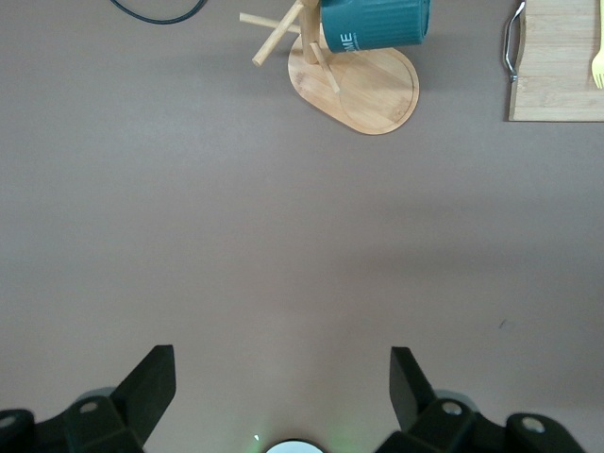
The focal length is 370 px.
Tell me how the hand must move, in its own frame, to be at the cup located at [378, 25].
Right by 83 millimeters, up by 248 millimeters, forward by 219 millimeters.
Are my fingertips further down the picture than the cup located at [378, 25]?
Yes.
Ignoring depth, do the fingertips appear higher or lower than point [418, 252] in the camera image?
Lower.
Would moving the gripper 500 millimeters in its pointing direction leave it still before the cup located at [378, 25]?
No.
